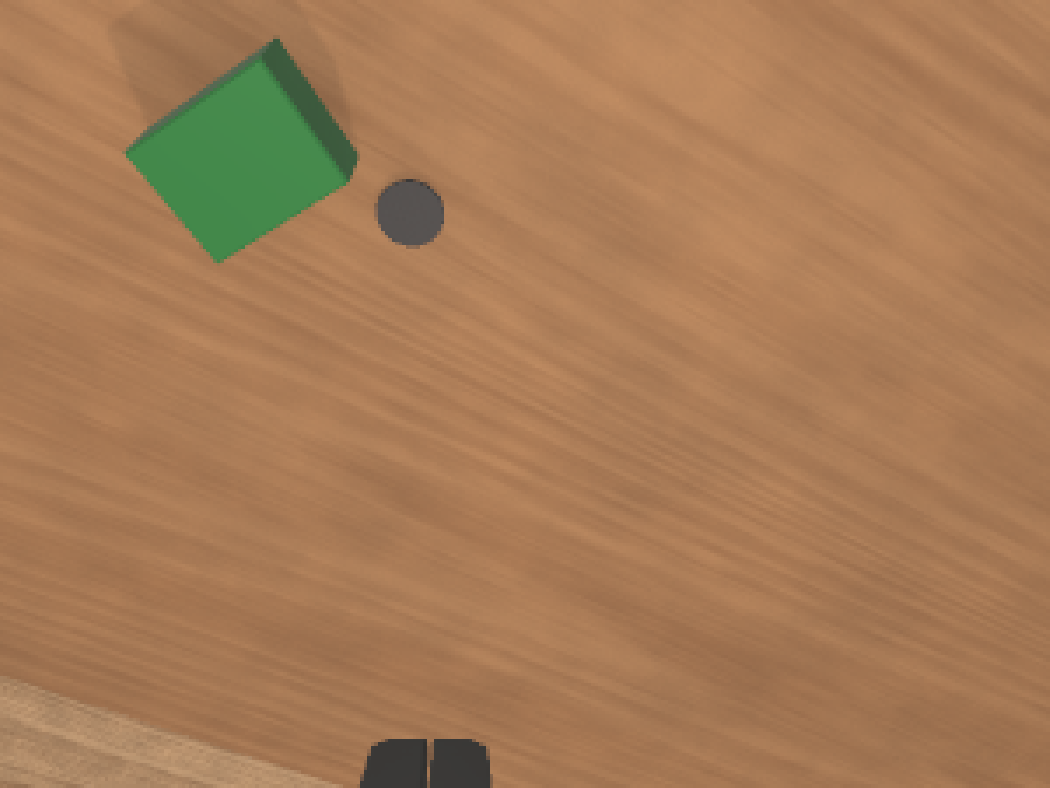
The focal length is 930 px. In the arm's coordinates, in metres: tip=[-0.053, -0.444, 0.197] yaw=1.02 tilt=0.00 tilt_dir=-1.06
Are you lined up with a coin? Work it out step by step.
Coin: at (411, 211)
Going straight down, the gripper lands at: (487, 107)
Offset right in the image: about -0.027 m
Offset up in the image: about -0.033 m
Image right, in the arm's axes = (cos(yaw), sin(yaw)) = (cos(1.02), sin(1.02)) = (0.523, 0.852)
Image up, in the arm's axes = (-sin(yaw), cos(yaw)) = (-0.852, 0.523)
Move = offset right * image right + offset up * image up = -0.027 * (0.523, 0.852) + (-0.033) * (-0.852, 0.523) = (0.014, -0.040) m
Target = tip + move = (-0.053, -0.444) + (0.014, -0.040) = (-0.039, -0.484) m
Distance to move = sqrt(0.014^2 + (-0.040)^2) = 0.042 m
Lined up (within 0.02 m)? 0.042 >= 0.02, so no
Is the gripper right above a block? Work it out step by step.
Block: at (246, 152)
Going straight down, the gripper lands at: (487, 107)
Offset right in the image: about -0.071 m
Offset up in the image: about -0.004 m
Image right, in the arm's axes = (cos(yaw), sin(yaw)) = (cos(1.02), sin(1.02)) = (0.523, 0.852)
Image up, in the arm's axes = (-sin(yaw), cos(yaw)) = (-0.852, 0.523)
Move = offset right * image right + offset up * image up = -0.071 * (0.523, 0.852) + (-0.004) * (-0.852, 0.523) = (-0.034, -0.063) m
Target = tip + move = (-0.053, -0.444) + (-0.034, -0.063) = (-0.087, -0.507) m
Distance to move = sqrt((-0.034)^2 + (-0.063)^2) = 0.072 m
Lined up (within 0.02 m)? 0.072 >= 0.02, so no
